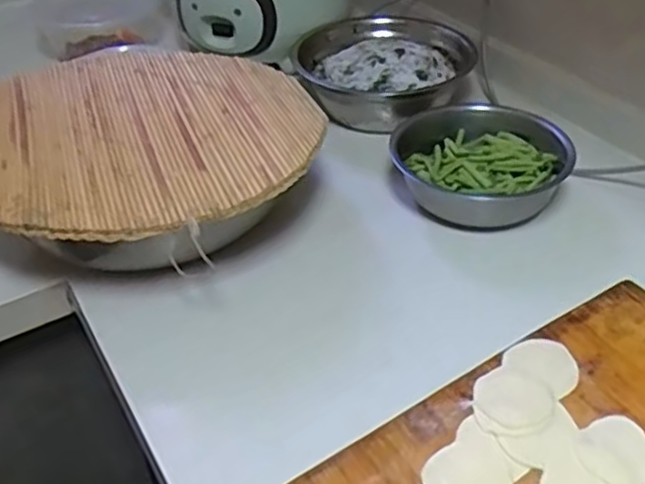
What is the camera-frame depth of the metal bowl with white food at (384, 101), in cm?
91.9
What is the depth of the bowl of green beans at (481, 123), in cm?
75.0
